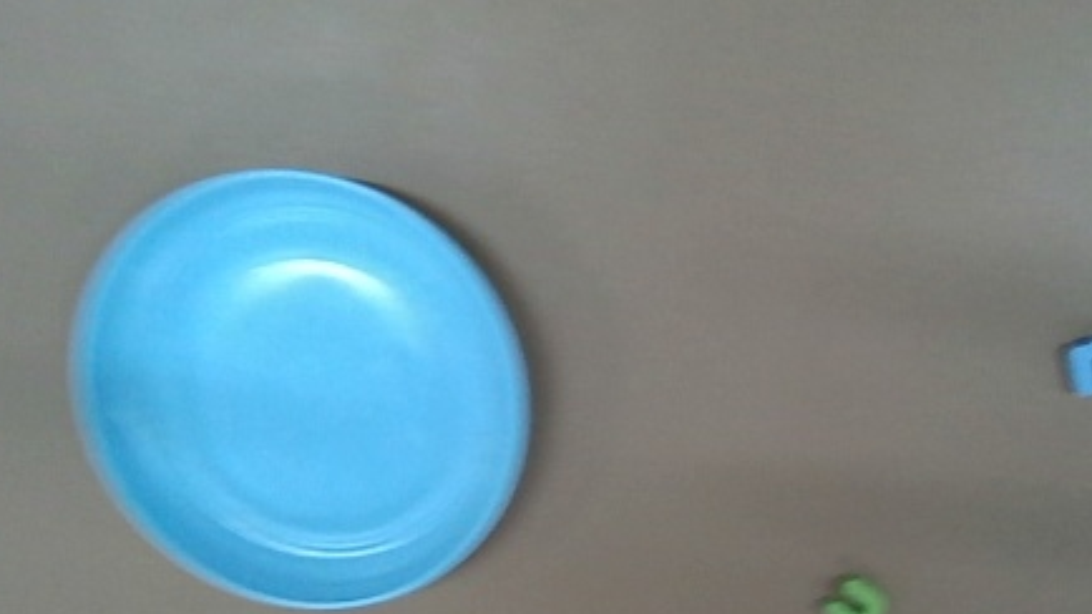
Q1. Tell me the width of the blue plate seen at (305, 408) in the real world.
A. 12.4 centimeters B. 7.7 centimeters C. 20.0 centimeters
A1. C

